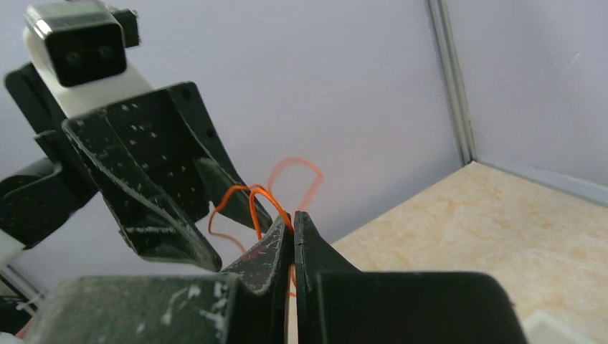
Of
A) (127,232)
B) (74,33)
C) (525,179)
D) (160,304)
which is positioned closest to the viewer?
(160,304)

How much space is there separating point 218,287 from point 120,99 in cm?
20.9

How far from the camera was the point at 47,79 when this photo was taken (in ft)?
0.62

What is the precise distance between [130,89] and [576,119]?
68.3 centimetres

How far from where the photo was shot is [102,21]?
17.9cm

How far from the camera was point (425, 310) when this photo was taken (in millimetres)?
31

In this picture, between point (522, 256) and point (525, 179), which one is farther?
point (525, 179)

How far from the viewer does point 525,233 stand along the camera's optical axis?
549mm

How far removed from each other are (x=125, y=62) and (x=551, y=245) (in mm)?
642

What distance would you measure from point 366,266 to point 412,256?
0.10 m

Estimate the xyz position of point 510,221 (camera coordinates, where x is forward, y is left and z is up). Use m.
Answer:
(0.585, -0.392, -0.091)

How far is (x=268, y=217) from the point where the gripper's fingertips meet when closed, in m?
0.04

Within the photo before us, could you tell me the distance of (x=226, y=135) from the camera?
642mm

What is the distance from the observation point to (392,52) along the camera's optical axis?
0.69 metres

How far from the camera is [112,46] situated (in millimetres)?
190

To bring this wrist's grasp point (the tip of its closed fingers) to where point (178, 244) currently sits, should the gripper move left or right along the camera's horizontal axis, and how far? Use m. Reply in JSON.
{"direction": "left", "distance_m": 0.072}

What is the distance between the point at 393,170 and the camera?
78.8 cm

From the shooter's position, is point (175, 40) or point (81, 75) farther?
point (175, 40)

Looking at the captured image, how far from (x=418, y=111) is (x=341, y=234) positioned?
362 millimetres

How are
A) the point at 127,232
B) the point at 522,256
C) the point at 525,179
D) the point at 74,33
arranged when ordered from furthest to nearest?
the point at 525,179, the point at 522,256, the point at 127,232, the point at 74,33

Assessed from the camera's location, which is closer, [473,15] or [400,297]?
[400,297]

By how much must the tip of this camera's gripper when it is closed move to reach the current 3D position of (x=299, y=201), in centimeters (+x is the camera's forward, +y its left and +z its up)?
(58.7, 0.8, -4.3)

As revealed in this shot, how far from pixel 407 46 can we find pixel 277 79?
1.017 feet

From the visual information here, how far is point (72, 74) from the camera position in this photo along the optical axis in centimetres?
18.5

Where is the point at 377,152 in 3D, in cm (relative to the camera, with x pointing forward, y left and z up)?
(75.8, -17.9, 5.4)

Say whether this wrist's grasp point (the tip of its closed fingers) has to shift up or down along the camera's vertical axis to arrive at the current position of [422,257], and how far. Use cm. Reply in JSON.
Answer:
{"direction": "down", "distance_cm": 14.1}

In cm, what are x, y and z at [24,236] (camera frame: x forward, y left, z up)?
(27.0, 24.7, -5.5)
